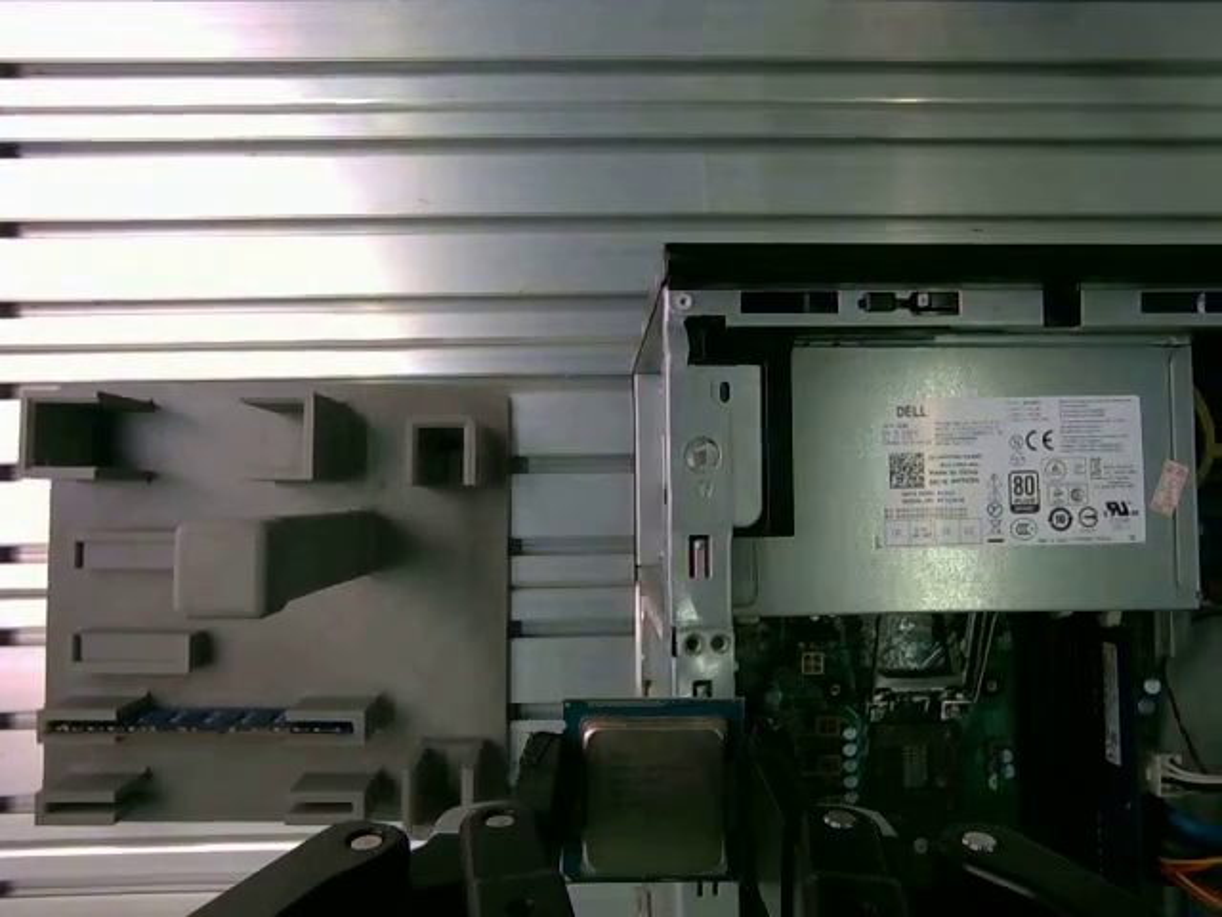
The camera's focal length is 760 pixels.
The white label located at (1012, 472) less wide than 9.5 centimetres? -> yes
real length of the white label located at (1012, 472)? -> 7.5 centimetres
